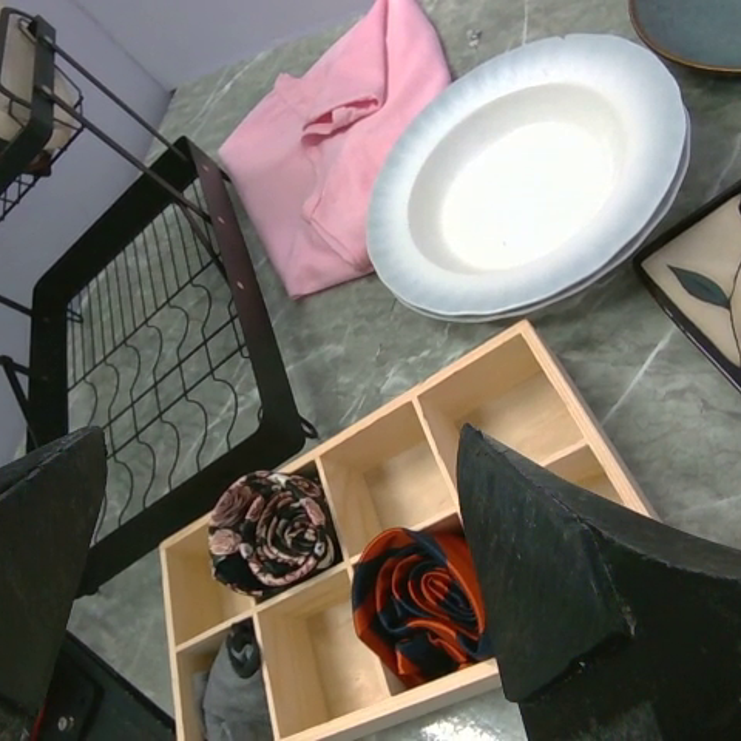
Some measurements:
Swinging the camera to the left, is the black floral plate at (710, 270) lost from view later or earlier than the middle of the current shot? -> earlier
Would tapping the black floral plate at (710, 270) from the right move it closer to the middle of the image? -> yes
